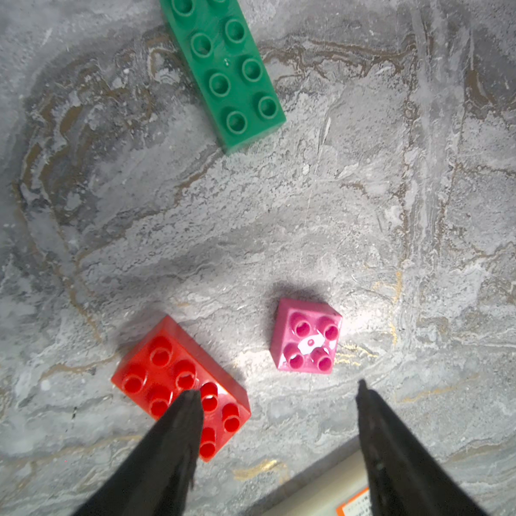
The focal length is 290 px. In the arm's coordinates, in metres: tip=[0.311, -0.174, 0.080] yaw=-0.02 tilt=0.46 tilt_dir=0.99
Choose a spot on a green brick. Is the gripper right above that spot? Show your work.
Green brick: at (207, 24)
Where the gripper would land: (249, 327)
Error right in the image: about -0.020 m
Error up in the image: about 0.139 m
Image right, in the arm's axes = (cos(yaw), sin(yaw)) = (cos(-0.02), sin(-0.02)) = (1.000, -0.020)
Image up, in the arm's axes = (-sin(yaw), cos(yaw)) = (0.020, 1.000)
Move = error right * image right + error up * image up = -0.020 * (1.000, -0.020) + 0.139 * (0.020, 1.000) = (-0.017, 0.139) m
New position = tip + move = (0.311, -0.174) + (-0.017, 0.139) = (0.294, -0.035) m
Length of the move = sqrt((-0.017)^2 + 0.139^2) = 0.140 m
Lined up (within 0.02 m)? 0.140 >= 0.02, so no
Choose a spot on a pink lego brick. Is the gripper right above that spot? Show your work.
Pink lego brick: at (308, 323)
Where the gripper would land: (249, 327)
Error right in the image: about 0.027 m
Error up in the image: about 0.008 m
Image right, in the arm's axes = (cos(yaw), sin(yaw)) = (cos(-0.02), sin(-0.02)) = (1.000, -0.020)
Image up, in the arm's axes = (-sin(yaw), cos(yaw)) = (0.020, 1.000)
Move = error right * image right + error up * image up = 0.027 * (1.000, -0.020) + 0.008 * (0.020, 1.000) = (0.027, 0.007) m
New position = tip + move = (0.311, -0.174) + (0.027, 0.007) = (0.338, -0.167) m
Length of the move = sqrt(0.027^2 + 0.007^2) = 0.028 m
Lined up (within 0.02 m)? 0.028 >= 0.02, so no
